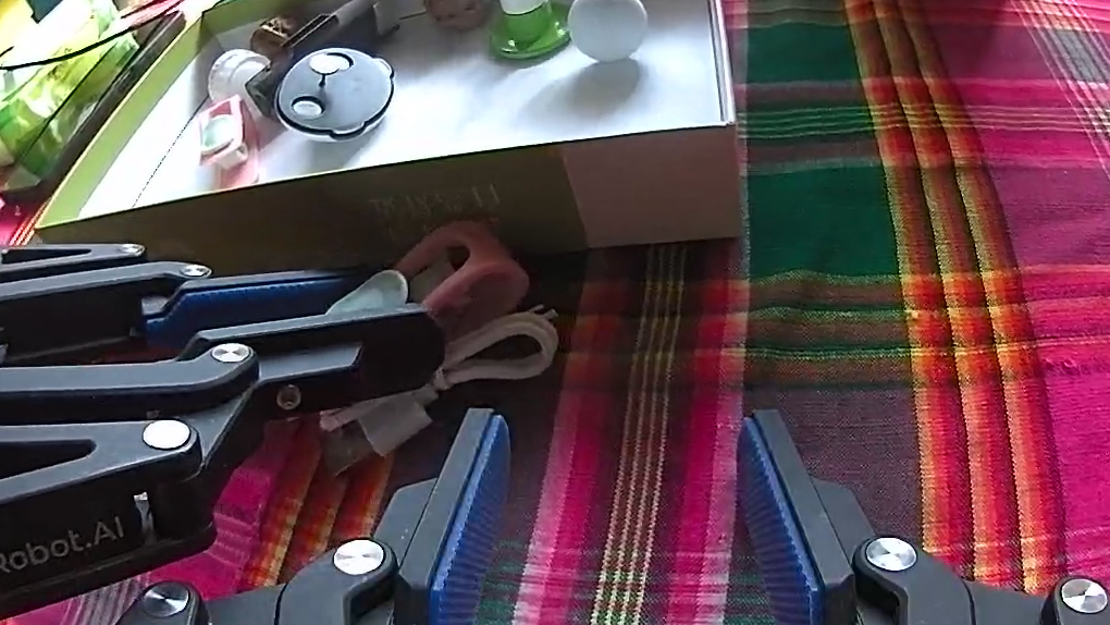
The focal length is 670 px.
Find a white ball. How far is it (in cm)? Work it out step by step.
Location: (606, 22)
Opposite edges: (567, 22), (648, 22)
Span in the image = 648 - 567 = 81 px
True span ≈ 2.6 cm
Distance = focal length × true span / span in the image = 670 × 2.6 / 81 = 21.5 cm
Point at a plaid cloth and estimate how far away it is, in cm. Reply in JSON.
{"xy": [1071, 282], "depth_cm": 13.4}
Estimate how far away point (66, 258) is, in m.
0.123
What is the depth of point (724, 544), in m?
0.116
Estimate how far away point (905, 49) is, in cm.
19.9
